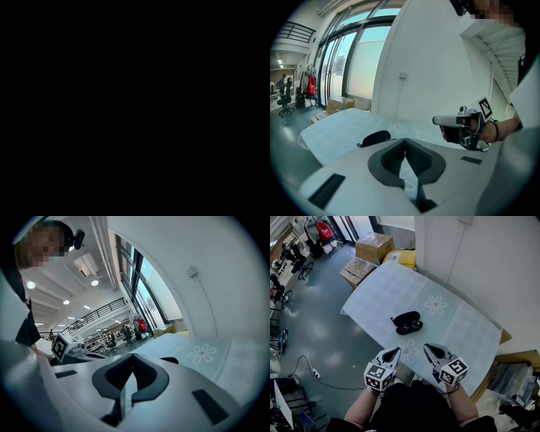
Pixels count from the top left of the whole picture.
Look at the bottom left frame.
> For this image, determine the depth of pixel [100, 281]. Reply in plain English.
Somewhere near 4.21 meters.
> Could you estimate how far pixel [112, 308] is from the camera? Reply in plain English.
I'd estimate 4.94 meters.
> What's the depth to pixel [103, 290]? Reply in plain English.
Estimated at 4.56 meters.
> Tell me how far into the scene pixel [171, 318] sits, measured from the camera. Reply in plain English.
1.51 meters from the camera.
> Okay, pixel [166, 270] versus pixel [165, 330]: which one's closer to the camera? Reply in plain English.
Pixel [166, 270] is the nearer one.
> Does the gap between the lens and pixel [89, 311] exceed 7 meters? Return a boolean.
False
